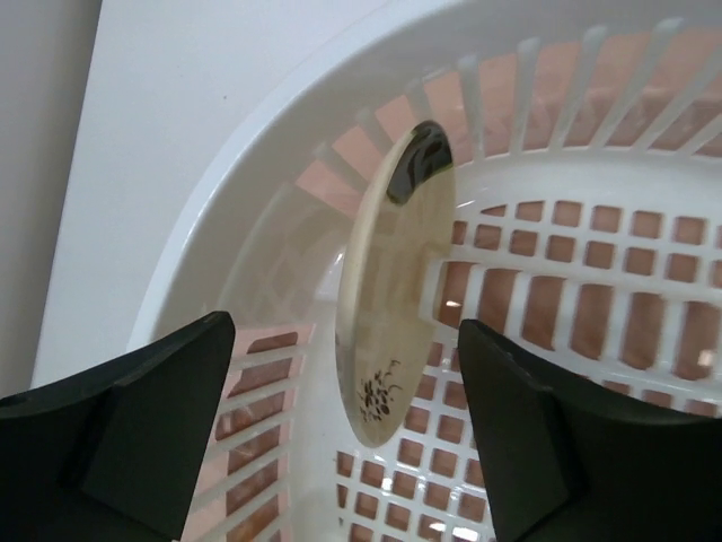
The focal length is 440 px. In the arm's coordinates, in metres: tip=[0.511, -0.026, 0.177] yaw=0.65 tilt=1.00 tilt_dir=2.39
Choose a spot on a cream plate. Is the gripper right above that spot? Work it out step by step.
Cream plate: at (390, 294)
Going straight down, the gripper lands at: (342, 324)
Offset right in the image ≈ 0.005 m
Offset up in the image ≈ 0.014 m
Image right, in the arm's axes = (cos(yaw), sin(yaw)) = (cos(0.65), sin(0.65)) = (0.796, 0.605)
Image up, in the arm's axes = (-sin(yaw), cos(yaw)) = (-0.605, 0.796)
Move = offset right × image right + offset up × image up = 0.005 × (0.796, 0.605) + 0.014 × (-0.605, 0.796) = (-0.004, 0.014) m
Goal = tip + move = (0.511, -0.026) + (-0.004, 0.014) = (0.507, -0.012) m
Distance to move = √((-0.004)² + 0.014²) = 0.015 m
Lined up (within 0.02 m)? 0.015 < 0.02, so yes
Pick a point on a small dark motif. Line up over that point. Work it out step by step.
Small dark motif: at (378, 395)
Going straight down, the gripper lands at: (342, 324)
Offset right in the image ≈ -0.001 m
Offset up in the image ≈ -0.033 m
Image right, in the arm's axes = (cos(yaw), sin(yaw)) = (cos(0.65), sin(0.65)) = (0.796, 0.605)
Image up, in the arm's axes = (-sin(yaw), cos(yaw)) = (-0.605, 0.796)
Move = offset right × image right + offset up × image up = -0.001 × (0.796, 0.605) + (-0.033) × (-0.605, 0.796) = (0.019, -0.027) m
Goal = tip + move = (0.511, -0.026) + (0.019, -0.027) = (0.530, -0.053) m
Distance to move = √(0.019² + (-0.027)²) = 0.033 m
Lined up before moving (within 0.02 m)? 0.033 ≥ 0.02, so no
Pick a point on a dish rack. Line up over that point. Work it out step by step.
Dish rack: at (542, 68)
Going straight down, the gripper lands at: (342, 324)
Offset right in the image ≈ 0.069 m
Offset up in the image ≈ 0.099 m
Image right, in the arm's axes = (cos(yaw), sin(yaw)) = (cos(0.65), sin(0.65)) = (0.796, 0.605)
Image up, in the arm's axes = (-sin(yaw), cos(yaw)) = (-0.605, 0.796)
Move = offset right × image right + offset up × image up = 0.069 × (0.796, 0.605) + 0.099 × (-0.605, 0.796) = (-0.005, 0.121) m
Goal = tip + move = (0.511, -0.026) + (-0.005, 0.121) = (0.506, 0.095) m
Distance to move = √((-0.005)² + 0.121²) = 0.121 m
Lined up before moving (within 0.02 m)? 0.121 ≥ 0.02, so no
